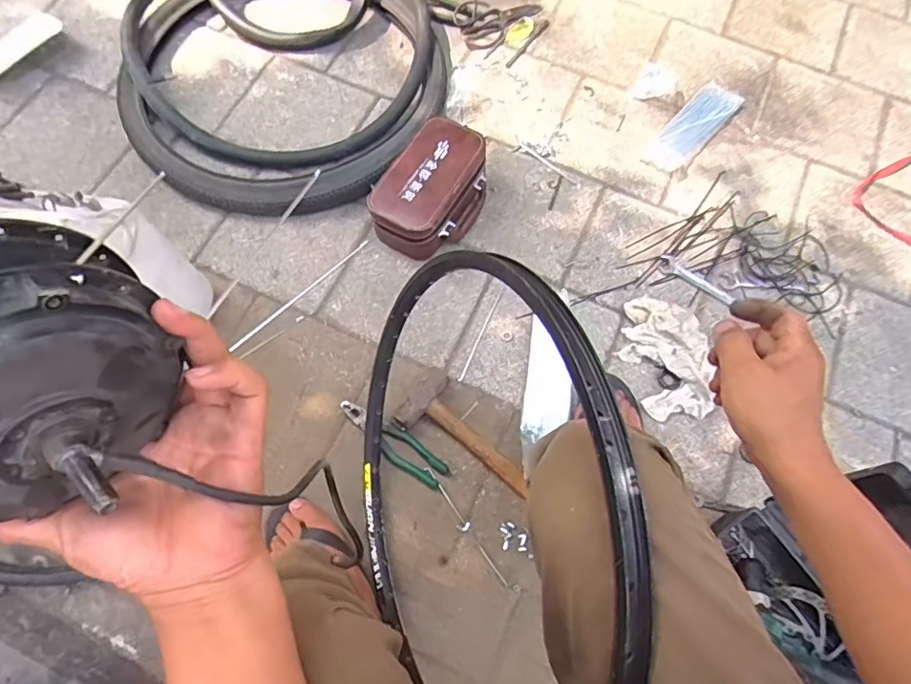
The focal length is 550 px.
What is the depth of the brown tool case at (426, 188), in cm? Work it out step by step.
Edges: (480, 133), (390, 247)
True size ~ 26.5 cm
Apparent size = sqrt((480 - 390)**2 + (247 - 133)**2) = 145 px
Depth = focal length * true size / apparent size = 550 * 26.5 / 145 = 100.5 cm
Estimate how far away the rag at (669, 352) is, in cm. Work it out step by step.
Edges: (663, 300), (663, 422)
True size ~ 21.6 cm
Apparent size = 422 - 300 = 122 px
Depth = focal length * true size / apparent size = 550 * 21.6 / 122 = 97.4 cm
